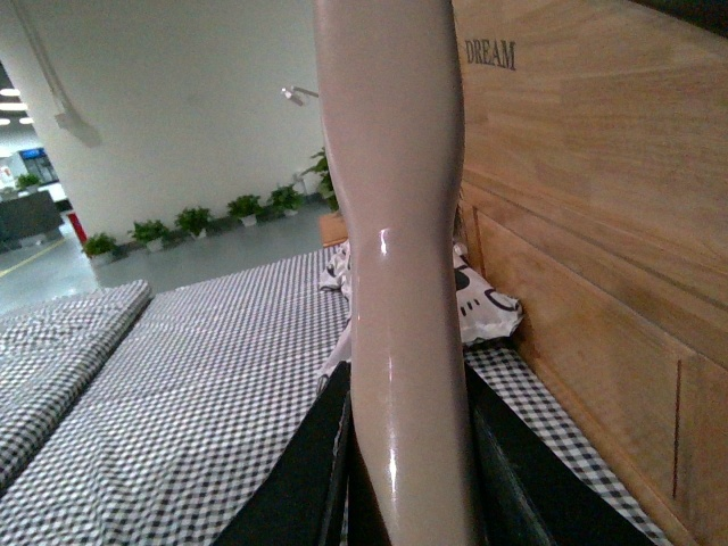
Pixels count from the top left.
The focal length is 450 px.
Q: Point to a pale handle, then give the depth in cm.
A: column 399, row 228, 9.9 cm
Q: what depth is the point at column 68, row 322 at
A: about 142.7 cm
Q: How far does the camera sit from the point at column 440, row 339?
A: about 8.9 cm
